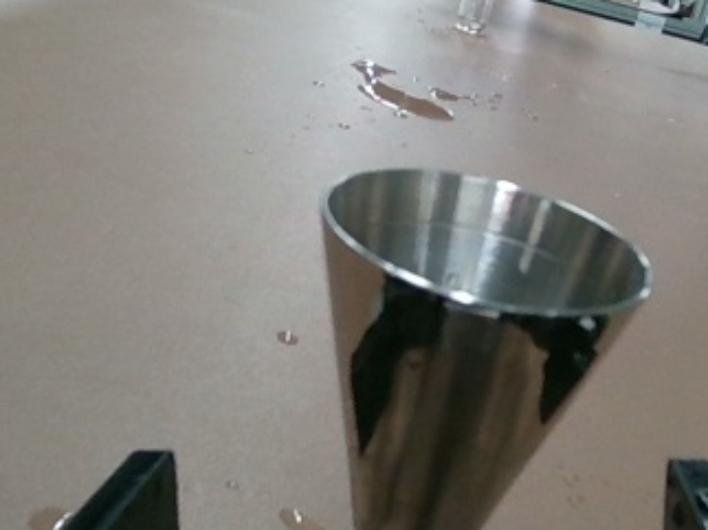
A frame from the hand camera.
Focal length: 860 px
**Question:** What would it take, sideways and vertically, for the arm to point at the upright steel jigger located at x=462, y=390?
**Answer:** 0.4in right / 1.6in up

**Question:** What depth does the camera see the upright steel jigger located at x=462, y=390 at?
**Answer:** 4.2in

